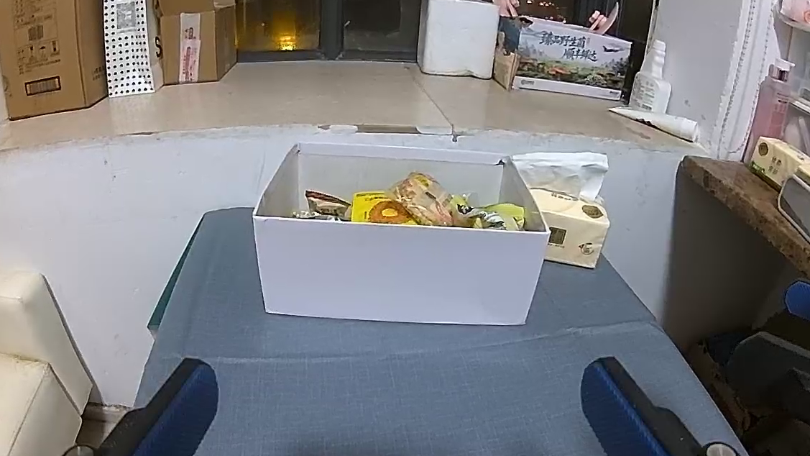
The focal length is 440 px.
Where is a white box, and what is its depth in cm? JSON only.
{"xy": [395, 270], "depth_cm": 42.5}
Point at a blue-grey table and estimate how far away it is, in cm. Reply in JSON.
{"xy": [412, 455], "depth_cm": 32.6}
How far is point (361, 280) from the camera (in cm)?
43.2
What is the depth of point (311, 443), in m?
0.329
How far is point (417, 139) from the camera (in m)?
0.632
